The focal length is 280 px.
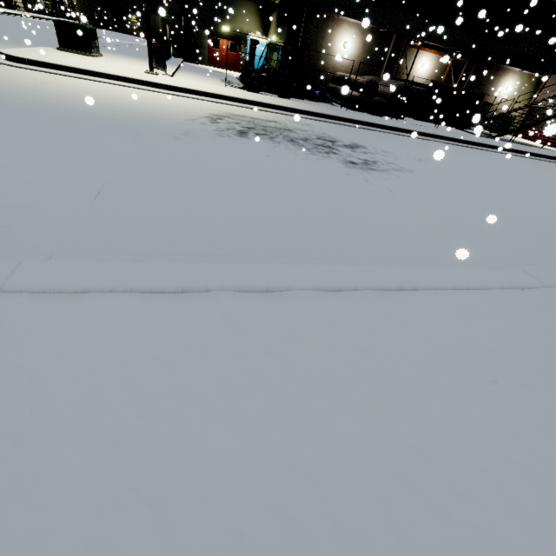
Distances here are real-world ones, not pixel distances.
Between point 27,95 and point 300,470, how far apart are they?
31.3 feet

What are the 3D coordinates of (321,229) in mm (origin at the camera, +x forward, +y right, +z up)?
(3889, 602, 674)

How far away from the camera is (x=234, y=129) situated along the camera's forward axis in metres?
7.76

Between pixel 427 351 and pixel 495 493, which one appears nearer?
pixel 495 493

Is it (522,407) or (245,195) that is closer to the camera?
(522,407)

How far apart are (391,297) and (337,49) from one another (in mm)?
24721

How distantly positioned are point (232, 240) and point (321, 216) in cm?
163

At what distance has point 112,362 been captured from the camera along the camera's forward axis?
154 cm

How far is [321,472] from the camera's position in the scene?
1.30 metres

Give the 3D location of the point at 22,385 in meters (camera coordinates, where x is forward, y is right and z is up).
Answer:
(1.36, -1.25, -0.53)

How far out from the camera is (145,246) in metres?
2.85

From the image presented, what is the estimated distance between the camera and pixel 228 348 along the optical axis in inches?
68.7

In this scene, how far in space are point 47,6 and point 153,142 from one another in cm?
7472

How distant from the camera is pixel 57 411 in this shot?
51.1 inches

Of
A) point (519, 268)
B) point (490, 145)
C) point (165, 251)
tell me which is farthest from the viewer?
point (490, 145)

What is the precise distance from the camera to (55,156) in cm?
416

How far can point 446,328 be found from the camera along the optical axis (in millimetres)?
2281

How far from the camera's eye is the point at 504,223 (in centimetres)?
561

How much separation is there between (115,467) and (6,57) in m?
14.2

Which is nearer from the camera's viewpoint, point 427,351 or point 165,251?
point 427,351

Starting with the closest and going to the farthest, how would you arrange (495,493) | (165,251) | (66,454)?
(66,454) < (495,493) < (165,251)

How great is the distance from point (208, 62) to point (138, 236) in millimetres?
30056

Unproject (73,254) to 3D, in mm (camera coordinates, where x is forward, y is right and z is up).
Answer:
(2441, -1797, 210)
